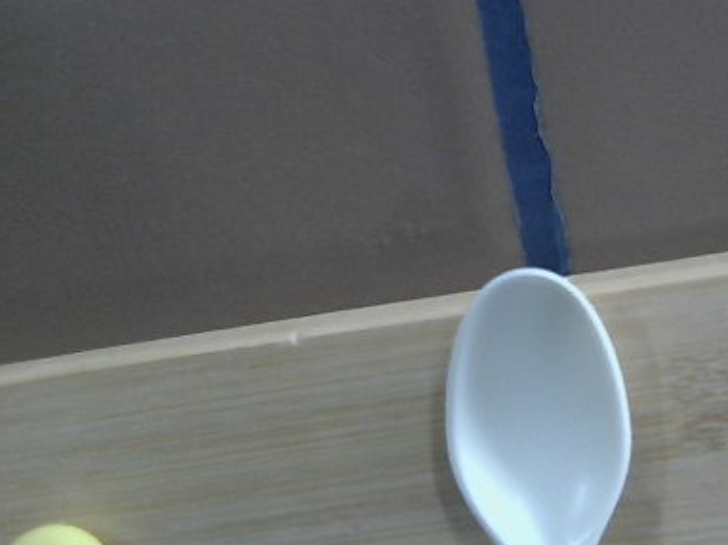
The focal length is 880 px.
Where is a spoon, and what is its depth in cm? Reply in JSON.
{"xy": [540, 412], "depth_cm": 16.0}
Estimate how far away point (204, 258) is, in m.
0.187
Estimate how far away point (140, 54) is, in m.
0.187
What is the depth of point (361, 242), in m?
0.186
